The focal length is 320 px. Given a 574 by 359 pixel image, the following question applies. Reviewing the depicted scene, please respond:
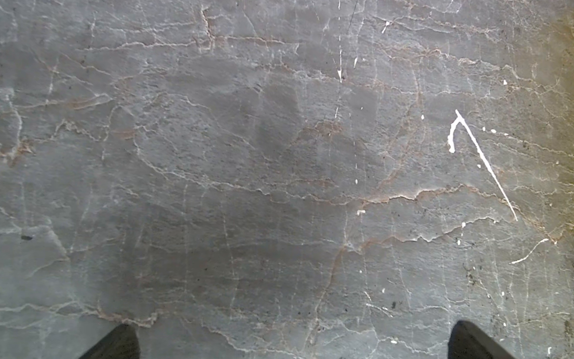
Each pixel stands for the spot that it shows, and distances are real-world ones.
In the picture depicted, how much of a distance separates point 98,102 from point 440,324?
0.190m

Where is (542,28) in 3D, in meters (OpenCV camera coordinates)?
(0.183, -0.101, 0.221)

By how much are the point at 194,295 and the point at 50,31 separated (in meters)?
0.123

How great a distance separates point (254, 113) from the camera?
0.156 meters

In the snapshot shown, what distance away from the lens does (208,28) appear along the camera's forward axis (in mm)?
157

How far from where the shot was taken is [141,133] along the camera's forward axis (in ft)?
0.464

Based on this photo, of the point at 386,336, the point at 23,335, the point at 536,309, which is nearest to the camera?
the point at 23,335

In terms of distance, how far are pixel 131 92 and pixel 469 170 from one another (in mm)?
183

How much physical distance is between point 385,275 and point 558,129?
16.0 centimetres

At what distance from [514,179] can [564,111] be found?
0.231 ft

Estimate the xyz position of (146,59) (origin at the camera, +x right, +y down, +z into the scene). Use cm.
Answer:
(-6.4, -5.2, 14.7)

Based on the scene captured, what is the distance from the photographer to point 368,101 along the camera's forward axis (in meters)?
0.174

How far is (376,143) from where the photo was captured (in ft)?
0.560

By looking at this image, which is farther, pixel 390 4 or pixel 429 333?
pixel 390 4

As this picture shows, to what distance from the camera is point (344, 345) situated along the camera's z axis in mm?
150

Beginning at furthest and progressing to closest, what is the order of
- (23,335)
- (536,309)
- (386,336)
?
(536,309) > (386,336) > (23,335)

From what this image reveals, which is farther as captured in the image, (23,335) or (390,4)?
(390,4)

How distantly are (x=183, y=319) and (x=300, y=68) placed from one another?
12.3 centimetres

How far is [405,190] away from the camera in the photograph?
17.1 cm

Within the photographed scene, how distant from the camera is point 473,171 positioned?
185 mm

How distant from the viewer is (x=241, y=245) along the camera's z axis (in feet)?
0.476

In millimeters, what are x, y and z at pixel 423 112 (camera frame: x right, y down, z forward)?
(79, -36, 182)

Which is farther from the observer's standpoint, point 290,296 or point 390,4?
point 390,4
